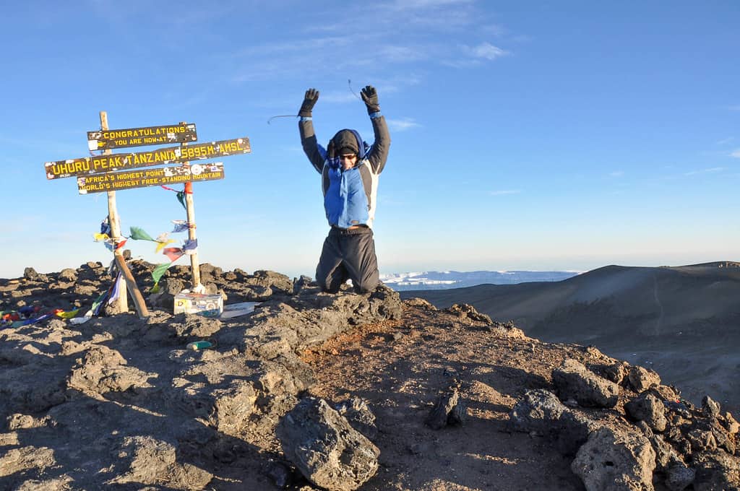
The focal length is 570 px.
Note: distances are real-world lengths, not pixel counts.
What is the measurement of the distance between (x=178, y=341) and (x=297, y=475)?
2.50m

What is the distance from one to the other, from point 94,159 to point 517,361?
5.95 meters

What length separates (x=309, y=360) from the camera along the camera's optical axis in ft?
17.5

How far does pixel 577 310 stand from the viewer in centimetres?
1510

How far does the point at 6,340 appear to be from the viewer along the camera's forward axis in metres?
5.67

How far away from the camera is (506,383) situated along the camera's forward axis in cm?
487

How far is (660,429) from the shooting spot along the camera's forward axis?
439 cm

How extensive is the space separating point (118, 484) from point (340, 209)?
3.67m

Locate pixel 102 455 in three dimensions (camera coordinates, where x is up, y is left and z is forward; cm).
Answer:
(-137, 174, 368)

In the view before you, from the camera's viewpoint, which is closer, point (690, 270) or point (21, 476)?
point (21, 476)

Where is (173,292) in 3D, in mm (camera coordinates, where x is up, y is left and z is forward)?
(-712, 2964, 8555)

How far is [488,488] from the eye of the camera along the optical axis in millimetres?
3502

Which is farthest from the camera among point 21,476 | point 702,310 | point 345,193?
point 702,310

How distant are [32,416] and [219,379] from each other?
1.41 metres

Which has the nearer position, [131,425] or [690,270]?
[131,425]

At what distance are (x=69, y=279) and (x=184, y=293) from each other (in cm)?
616

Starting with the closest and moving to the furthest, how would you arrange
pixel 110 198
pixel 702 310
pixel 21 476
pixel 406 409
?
pixel 21 476
pixel 406 409
pixel 110 198
pixel 702 310

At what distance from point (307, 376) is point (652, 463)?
2.63 meters

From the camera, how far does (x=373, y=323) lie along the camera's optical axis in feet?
21.1

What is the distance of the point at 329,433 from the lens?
3533 mm

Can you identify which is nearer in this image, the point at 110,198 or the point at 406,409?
the point at 406,409

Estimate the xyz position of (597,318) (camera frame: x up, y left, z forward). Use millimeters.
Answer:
(-1829, -5666, 14172)

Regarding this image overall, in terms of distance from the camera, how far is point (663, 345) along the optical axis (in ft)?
35.8
